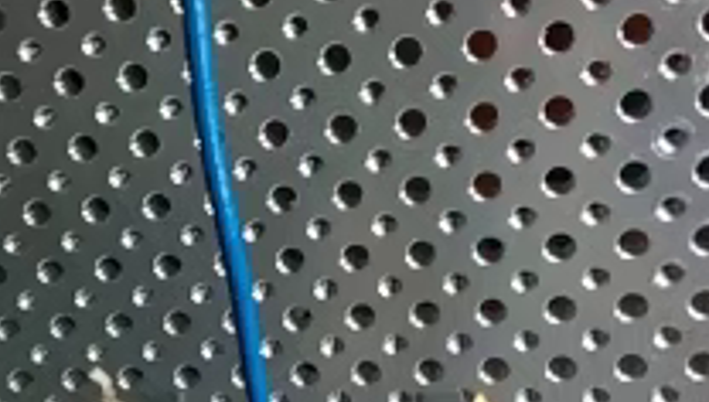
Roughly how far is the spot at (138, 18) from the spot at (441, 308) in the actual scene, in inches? 4.9 inches
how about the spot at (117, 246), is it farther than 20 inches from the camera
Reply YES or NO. NO
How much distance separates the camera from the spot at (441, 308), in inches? Depth: 12.4 inches.
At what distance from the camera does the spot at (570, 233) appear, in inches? The depth is 11.9 inches.
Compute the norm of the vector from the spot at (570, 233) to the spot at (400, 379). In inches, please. ~2.8 inches
